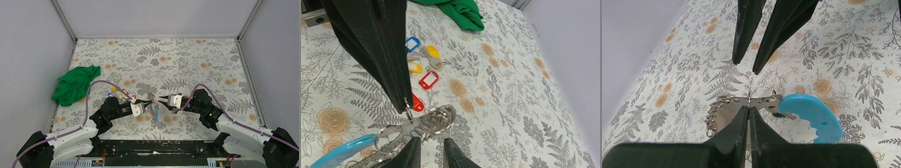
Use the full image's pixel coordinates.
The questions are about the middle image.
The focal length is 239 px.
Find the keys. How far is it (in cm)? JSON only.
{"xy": [434, 61], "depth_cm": 45.7}
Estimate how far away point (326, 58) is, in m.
0.348
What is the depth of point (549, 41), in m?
0.729
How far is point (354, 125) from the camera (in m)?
0.321
